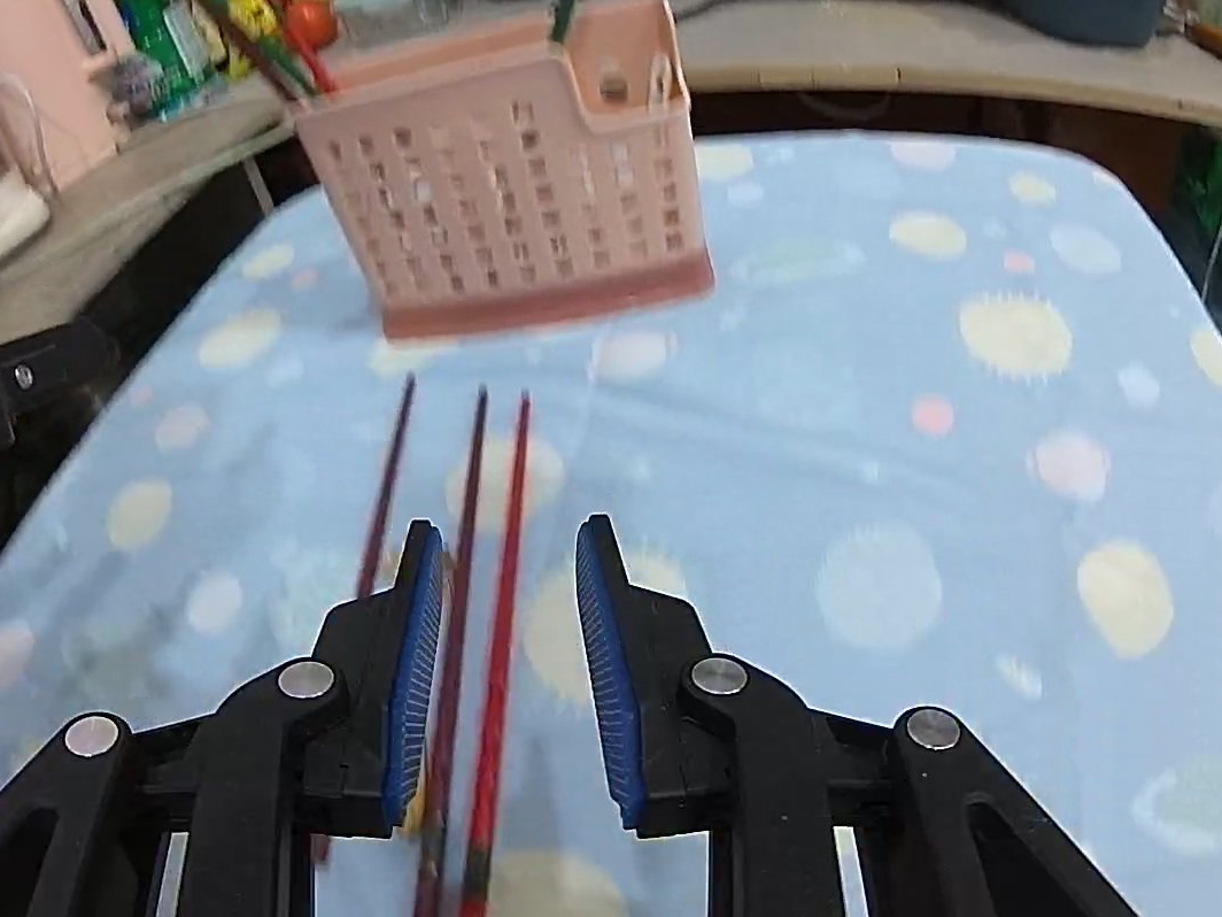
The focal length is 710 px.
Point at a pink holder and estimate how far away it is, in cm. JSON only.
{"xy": [505, 178], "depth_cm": 32.9}
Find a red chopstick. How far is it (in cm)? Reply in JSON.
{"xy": [474, 894], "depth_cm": 17.8}
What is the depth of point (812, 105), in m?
0.530
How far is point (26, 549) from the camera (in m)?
0.348
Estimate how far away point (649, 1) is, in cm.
31.5
